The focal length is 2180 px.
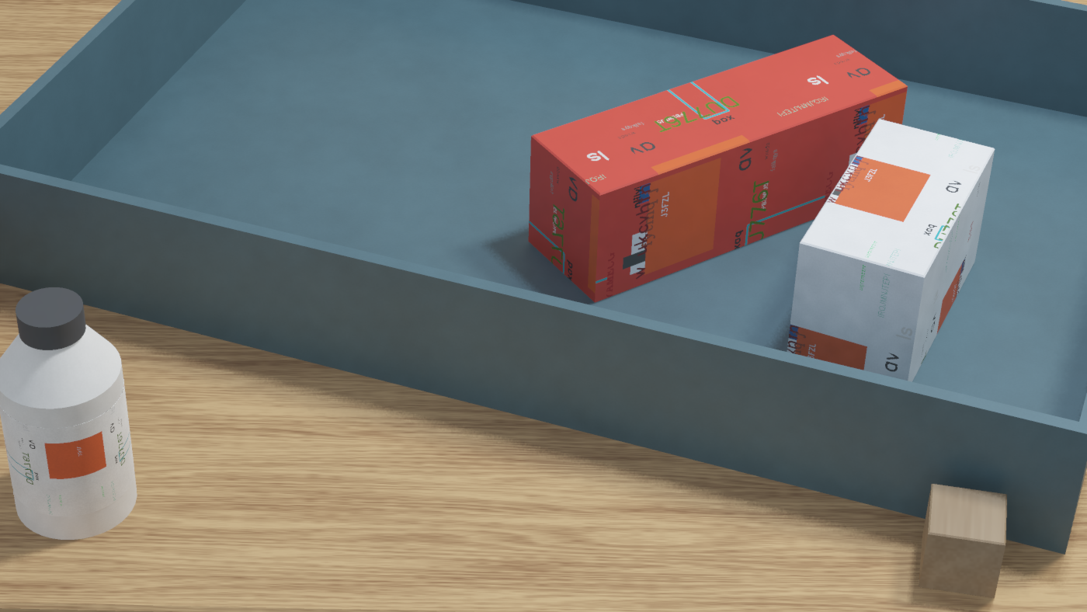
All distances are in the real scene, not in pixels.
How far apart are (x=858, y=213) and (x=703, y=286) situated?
11.2 centimetres

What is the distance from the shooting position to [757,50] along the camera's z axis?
1403 millimetres

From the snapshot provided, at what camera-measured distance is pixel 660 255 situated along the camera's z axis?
3.921 ft

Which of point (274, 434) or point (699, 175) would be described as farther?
point (699, 175)

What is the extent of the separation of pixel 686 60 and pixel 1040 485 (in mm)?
462

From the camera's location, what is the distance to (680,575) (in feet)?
3.364

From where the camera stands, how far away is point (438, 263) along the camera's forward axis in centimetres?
121.2

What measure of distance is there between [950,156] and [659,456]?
23.6 centimetres

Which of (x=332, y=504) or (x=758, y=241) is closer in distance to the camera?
(x=332, y=504)

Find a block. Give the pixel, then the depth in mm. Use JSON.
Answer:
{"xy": [963, 540], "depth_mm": 1000}

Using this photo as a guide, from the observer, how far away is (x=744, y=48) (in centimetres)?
140.5

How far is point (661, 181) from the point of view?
3.818 ft

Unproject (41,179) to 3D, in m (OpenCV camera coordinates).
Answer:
(-0.262, -0.066, 1.141)

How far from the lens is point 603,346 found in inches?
42.08

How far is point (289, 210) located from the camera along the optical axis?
124.9cm

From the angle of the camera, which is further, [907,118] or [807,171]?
[907,118]

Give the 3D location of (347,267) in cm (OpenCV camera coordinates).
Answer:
(-9.8, -1.9, 109.8)

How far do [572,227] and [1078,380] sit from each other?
27.9 cm
